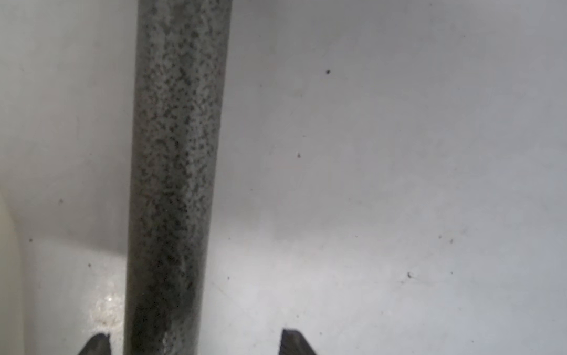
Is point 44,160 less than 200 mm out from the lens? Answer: Yes.
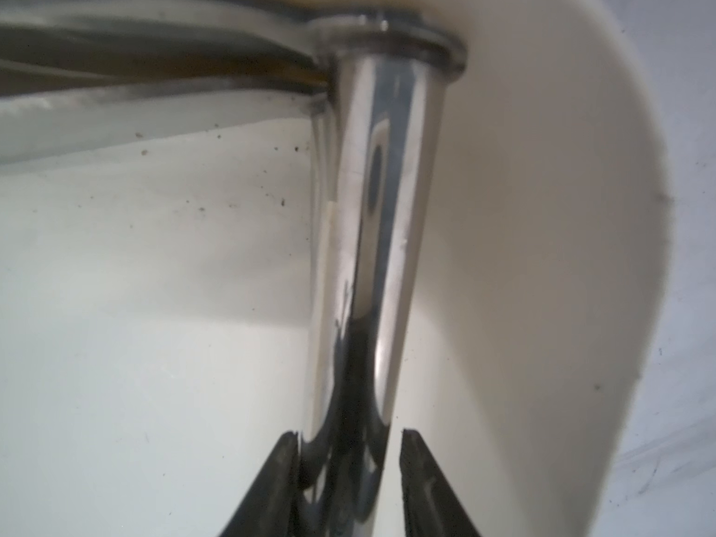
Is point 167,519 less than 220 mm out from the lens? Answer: Yes.
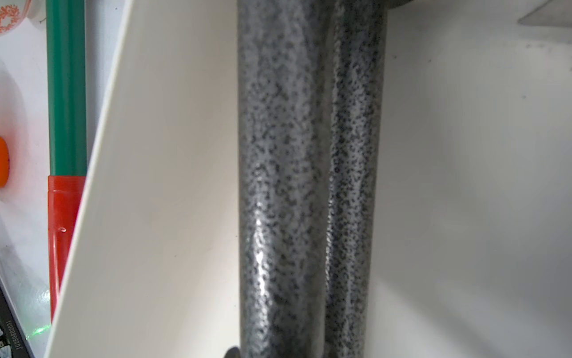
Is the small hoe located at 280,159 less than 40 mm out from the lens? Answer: No.
